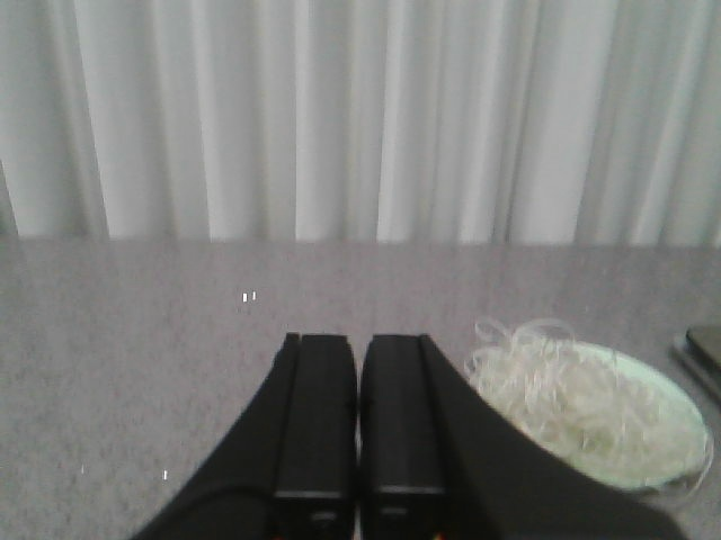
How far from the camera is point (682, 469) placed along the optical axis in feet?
1.364

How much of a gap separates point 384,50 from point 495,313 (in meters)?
0.381

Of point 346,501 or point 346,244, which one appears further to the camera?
point 346,244

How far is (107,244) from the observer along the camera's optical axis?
0.840m

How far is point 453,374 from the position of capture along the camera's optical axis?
9.7cm

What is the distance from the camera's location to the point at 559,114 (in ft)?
2.599

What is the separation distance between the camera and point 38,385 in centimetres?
53.7

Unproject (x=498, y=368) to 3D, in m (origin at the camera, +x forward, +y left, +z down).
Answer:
(0.525, -0.130, 0.117)

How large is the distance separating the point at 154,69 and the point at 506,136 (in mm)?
510

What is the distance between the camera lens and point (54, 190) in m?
0.846

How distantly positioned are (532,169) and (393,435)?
81.0cm

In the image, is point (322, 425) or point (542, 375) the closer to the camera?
point (322, 425)

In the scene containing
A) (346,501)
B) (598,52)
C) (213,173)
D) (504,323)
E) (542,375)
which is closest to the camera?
(346,501)

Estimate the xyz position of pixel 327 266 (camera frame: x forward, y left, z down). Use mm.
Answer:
(783, 49, 30)

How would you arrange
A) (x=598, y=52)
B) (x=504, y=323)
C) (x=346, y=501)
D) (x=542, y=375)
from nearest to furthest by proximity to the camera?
(x=346, y=501) → (x=542, y=375) → (x=504, y=323) → (x=598, y=52)

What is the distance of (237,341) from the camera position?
60.7cm

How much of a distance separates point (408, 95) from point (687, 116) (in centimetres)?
40.1

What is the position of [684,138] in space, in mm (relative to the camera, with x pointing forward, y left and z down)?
(810, -469, -154)

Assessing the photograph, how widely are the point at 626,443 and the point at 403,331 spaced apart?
269 millimetres

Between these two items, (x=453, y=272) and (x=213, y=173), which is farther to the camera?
(x=213, y=173)

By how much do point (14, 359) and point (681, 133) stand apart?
2.923 feet

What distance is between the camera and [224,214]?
85.1cm

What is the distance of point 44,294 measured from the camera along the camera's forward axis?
2.281 ft
